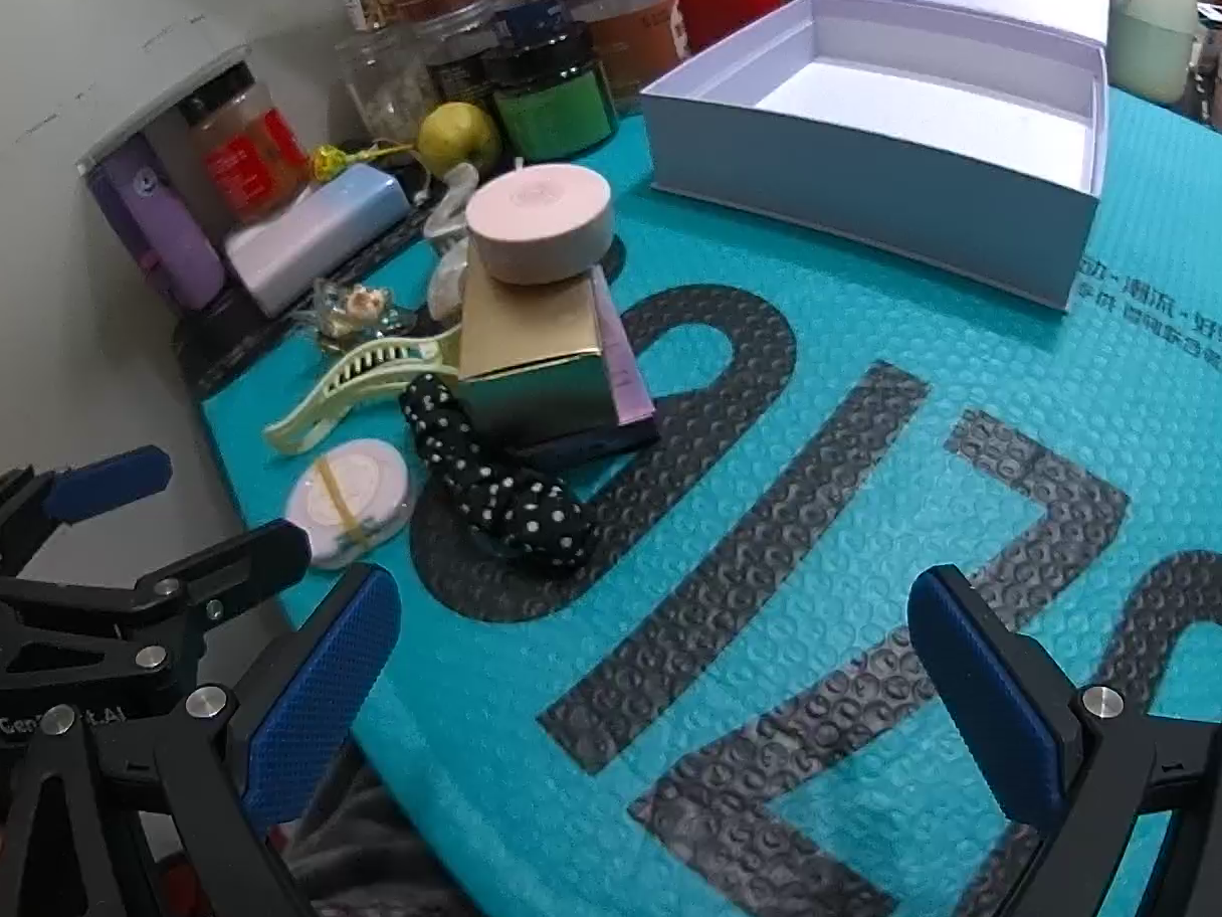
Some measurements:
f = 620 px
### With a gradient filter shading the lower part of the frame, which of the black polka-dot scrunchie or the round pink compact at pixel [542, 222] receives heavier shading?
the black polka-dot scrunchie

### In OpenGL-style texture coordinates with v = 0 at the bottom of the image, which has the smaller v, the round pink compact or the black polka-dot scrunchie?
the black polka-dot scrunchie

